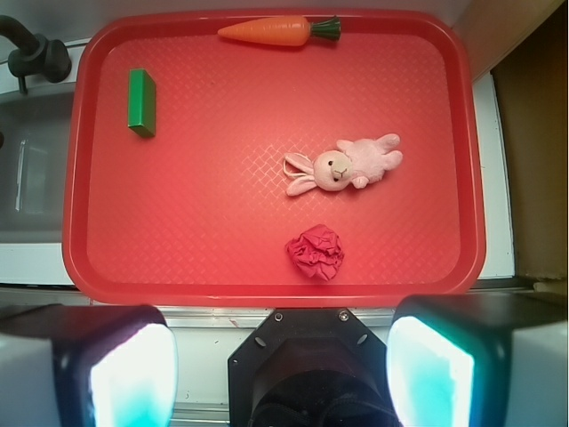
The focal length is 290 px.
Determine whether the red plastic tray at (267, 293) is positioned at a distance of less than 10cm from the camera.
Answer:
no
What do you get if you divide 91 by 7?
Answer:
Thirteen
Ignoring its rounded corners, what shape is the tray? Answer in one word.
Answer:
Rectangle
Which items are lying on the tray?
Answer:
A toy carrot, a green block, a pink plush rabbit and a crumpled pinkish-red wad are on the tray.
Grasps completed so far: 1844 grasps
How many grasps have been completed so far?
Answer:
1844 grasps have been completed so far.
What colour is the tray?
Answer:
The tray is red.
